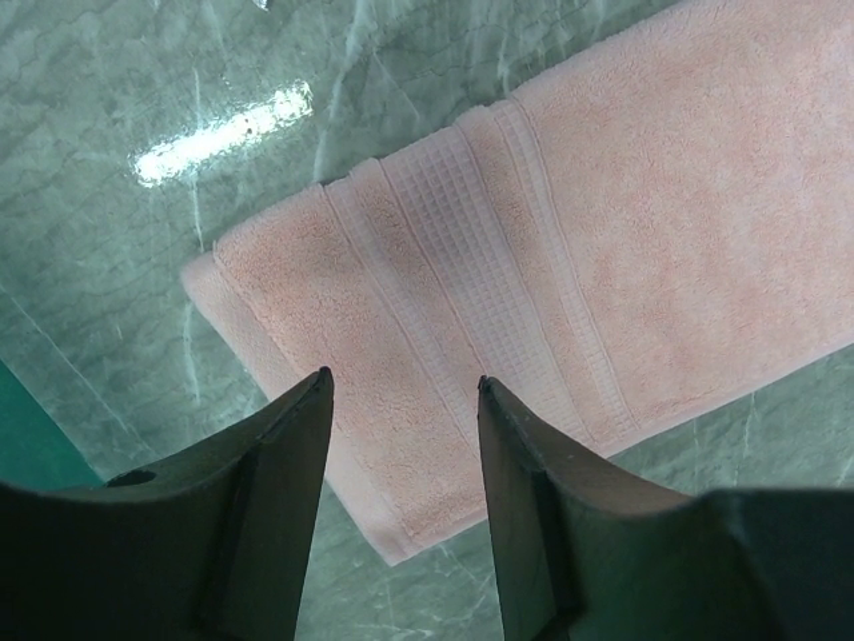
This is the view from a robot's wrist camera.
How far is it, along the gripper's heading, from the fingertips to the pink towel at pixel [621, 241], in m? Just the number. 0.089
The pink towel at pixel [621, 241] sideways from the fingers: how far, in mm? 89 to the right
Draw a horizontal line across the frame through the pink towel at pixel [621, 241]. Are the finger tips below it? yes
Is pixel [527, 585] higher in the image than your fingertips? no
